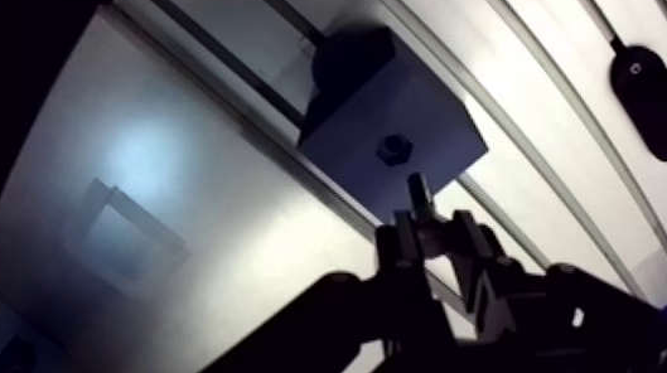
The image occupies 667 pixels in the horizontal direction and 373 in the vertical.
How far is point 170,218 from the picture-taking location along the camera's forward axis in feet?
1.18

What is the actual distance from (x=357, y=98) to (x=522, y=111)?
13.7 centimetres

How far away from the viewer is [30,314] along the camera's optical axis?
1.420 ft

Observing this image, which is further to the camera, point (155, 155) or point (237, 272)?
point (237, 272)

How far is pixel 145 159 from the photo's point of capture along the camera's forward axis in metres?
0.33

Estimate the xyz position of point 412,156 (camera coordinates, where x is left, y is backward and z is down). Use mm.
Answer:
(-42, -257, -16)

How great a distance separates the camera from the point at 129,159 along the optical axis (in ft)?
1.09

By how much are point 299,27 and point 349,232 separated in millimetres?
152

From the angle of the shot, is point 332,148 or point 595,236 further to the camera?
point 595,236

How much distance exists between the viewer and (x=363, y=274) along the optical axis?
377 mm

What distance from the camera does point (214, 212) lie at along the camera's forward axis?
353 mm

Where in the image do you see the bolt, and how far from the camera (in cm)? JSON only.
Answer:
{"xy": [415, 192], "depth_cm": 19.7}

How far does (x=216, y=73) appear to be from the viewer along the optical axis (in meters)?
0.31

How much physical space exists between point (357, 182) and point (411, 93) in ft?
0.19

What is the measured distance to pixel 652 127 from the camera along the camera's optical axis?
29.8cm

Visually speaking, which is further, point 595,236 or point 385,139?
point 595,236

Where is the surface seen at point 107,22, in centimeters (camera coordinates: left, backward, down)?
(15.0, -28.2, -10.8)

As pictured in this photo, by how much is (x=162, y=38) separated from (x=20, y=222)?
0.739ft
